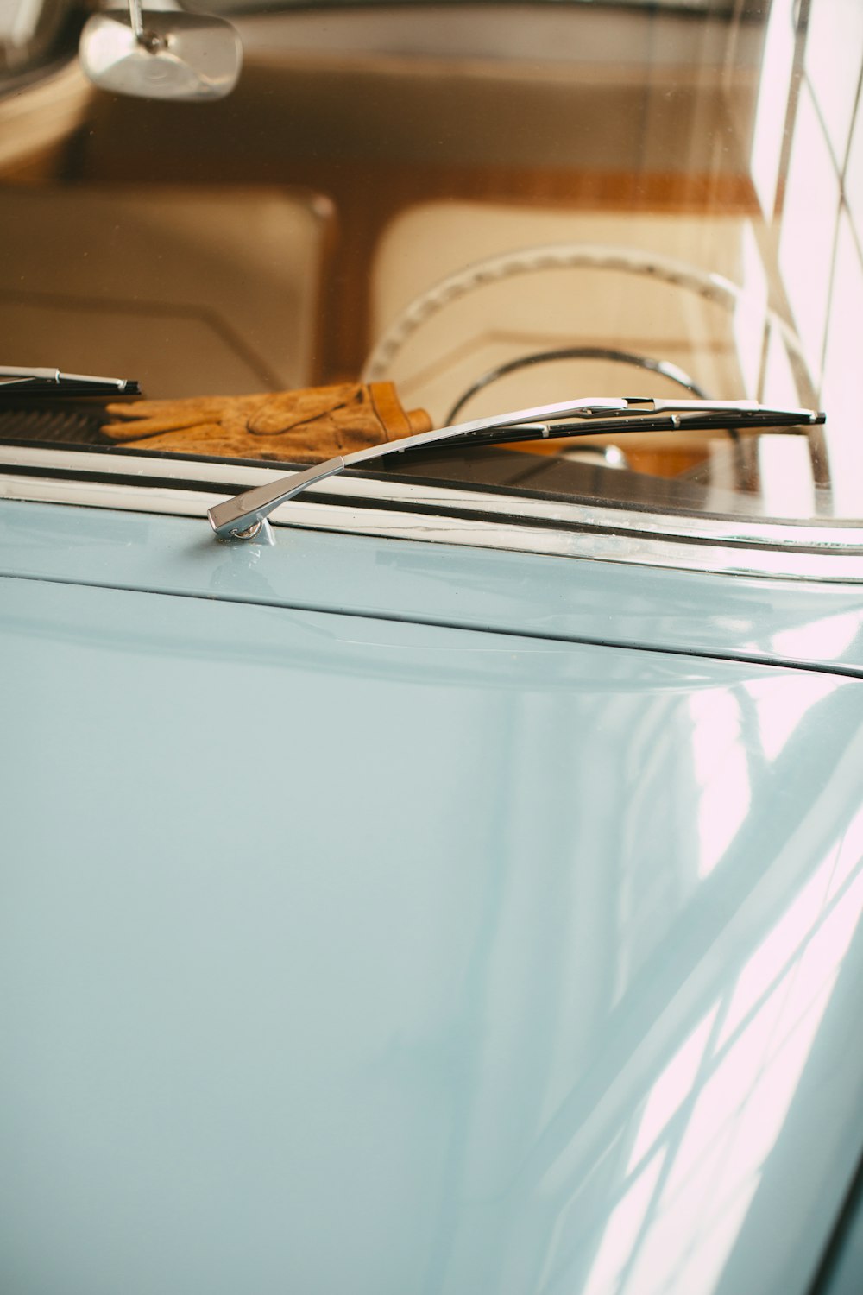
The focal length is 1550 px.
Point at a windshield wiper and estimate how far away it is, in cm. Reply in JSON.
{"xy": [513, 427], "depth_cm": 108.2}
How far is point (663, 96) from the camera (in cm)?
125.1
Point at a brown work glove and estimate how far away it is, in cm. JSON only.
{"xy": [269, 424], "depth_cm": 115.7}
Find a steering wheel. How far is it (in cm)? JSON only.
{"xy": [580, 259], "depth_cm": 126.2}
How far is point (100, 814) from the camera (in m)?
0.929
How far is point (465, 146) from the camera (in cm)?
126.9
